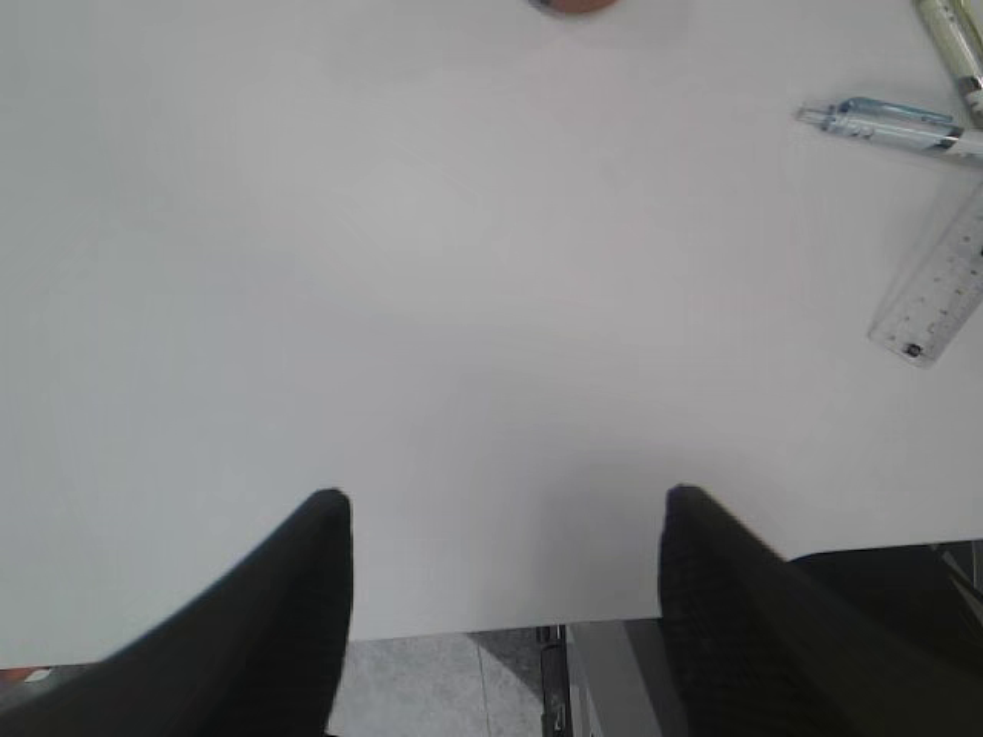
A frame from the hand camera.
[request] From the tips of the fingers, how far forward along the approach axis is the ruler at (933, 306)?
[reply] 21.6 cm.
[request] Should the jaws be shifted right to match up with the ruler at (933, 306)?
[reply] Yes.
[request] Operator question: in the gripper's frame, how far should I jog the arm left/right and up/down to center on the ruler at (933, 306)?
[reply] Right: 18.8 cm, down: 3.1 cm.
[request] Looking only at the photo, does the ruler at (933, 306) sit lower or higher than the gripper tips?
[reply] Higher.
